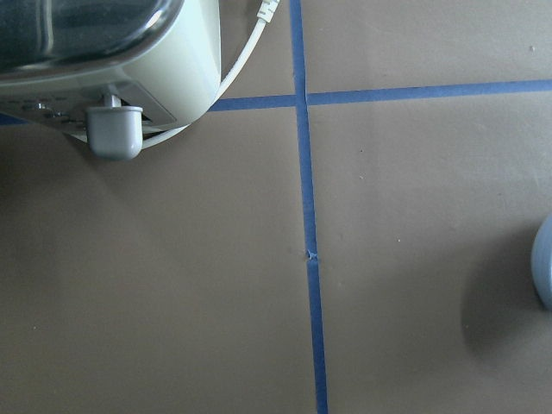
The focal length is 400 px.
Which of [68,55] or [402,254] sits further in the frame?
[402,254]

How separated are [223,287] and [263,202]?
0.081 meters

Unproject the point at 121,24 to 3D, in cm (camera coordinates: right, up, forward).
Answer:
(-6.1, 7.2, 15.7)

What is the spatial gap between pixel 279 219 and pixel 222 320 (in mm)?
99

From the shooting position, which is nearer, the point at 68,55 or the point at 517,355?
the point at 68,55

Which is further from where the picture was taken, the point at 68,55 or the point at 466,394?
the point at 466,394

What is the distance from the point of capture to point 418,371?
0.354m

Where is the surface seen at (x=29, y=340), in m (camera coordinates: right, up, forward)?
(-0.208, -0.110, 0.337)

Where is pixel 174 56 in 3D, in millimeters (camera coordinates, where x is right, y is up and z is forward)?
(-48, 73, 191)

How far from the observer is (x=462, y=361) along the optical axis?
35.6cm

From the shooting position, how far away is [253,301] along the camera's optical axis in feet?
1.133

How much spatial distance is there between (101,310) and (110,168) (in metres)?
0.120

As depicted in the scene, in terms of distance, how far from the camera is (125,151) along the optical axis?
0.198 m

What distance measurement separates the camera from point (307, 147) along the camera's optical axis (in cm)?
34.4

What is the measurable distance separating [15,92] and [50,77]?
2.5 centimetres

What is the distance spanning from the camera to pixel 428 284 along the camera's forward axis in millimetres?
352

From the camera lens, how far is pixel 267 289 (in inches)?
13.61

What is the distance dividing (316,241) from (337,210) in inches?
1.29

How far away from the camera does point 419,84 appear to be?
0.346 metres

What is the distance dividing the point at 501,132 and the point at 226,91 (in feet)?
0.790

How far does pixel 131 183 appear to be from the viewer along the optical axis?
33.7 cm
